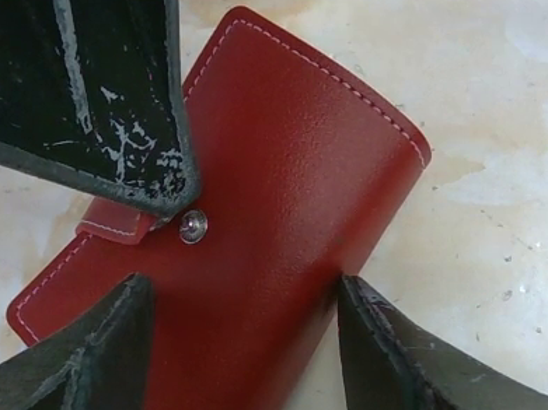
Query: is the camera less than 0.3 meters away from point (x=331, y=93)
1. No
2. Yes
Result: 2.
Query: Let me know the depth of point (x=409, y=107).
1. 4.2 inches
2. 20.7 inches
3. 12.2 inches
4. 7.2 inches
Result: 4.
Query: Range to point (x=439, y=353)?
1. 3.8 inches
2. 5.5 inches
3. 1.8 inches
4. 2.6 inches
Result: 1.
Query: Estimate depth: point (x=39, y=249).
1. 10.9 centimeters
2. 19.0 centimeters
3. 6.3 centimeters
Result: 2.
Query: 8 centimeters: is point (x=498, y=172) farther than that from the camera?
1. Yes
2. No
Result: 1.
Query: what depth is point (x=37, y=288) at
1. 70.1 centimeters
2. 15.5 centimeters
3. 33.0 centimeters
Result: 2.
